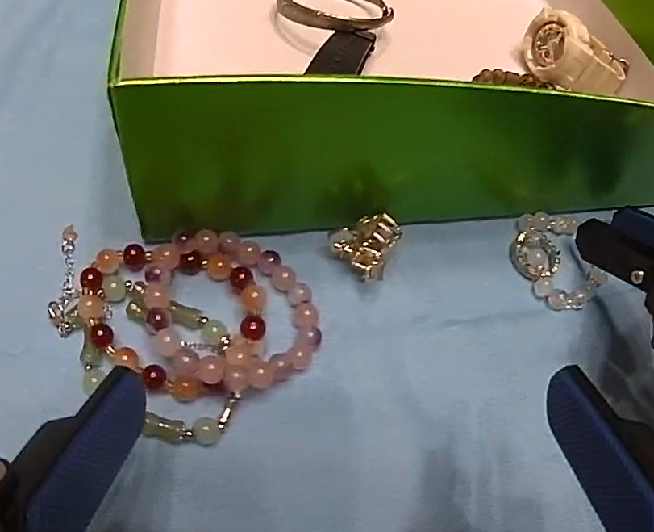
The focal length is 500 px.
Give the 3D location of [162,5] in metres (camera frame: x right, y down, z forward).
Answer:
(-0.087, -0.133, 0.221)

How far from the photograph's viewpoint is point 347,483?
0.141 m

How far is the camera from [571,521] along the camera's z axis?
144 mm

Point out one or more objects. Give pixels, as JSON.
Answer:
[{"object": "pink bead bracelets", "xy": [191, 318]}]

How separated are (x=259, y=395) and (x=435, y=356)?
0.201ft

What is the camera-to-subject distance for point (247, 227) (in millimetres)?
167

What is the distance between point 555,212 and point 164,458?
18.6 cm

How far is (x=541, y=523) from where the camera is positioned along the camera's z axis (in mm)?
143

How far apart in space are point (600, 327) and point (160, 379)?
0.169 metres

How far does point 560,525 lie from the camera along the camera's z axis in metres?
0.143

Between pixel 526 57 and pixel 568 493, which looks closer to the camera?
pixel 568 493

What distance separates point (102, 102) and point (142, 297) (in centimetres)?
9.5

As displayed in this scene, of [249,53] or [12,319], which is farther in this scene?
[249,53]

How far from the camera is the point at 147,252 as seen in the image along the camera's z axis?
156 millimetres

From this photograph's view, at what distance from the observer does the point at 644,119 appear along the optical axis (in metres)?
0.149

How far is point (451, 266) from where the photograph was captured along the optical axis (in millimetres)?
184

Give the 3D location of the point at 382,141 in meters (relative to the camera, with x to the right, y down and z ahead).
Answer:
(0.016, -0.036, 0.139)

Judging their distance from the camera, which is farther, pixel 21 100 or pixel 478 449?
pixel 21 100
